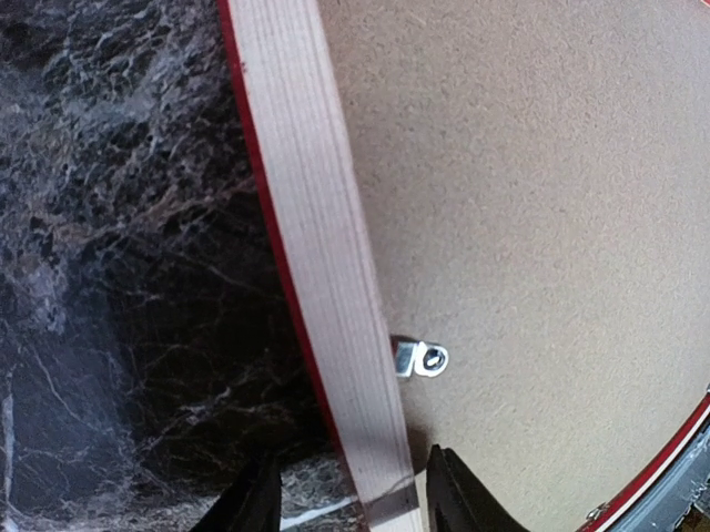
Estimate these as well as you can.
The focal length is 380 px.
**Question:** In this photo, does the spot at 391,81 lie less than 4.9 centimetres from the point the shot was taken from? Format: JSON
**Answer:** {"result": false}

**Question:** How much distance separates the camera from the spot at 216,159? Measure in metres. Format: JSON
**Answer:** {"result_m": 0.073}

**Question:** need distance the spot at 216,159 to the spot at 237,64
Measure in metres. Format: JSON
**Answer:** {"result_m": 0.020}

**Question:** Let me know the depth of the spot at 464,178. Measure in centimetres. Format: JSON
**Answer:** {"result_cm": 8.5}

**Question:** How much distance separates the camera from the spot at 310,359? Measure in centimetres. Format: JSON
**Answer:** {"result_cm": 8.0}

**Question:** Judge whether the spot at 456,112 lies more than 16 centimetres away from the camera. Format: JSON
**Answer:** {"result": false}

